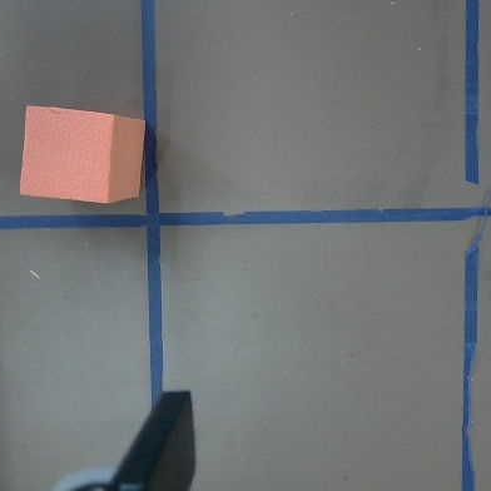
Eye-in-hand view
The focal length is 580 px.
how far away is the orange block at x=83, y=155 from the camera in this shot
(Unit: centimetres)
It's 37.4 centimetres away.
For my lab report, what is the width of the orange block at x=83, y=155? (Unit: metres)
Looks like 0.076 metres.
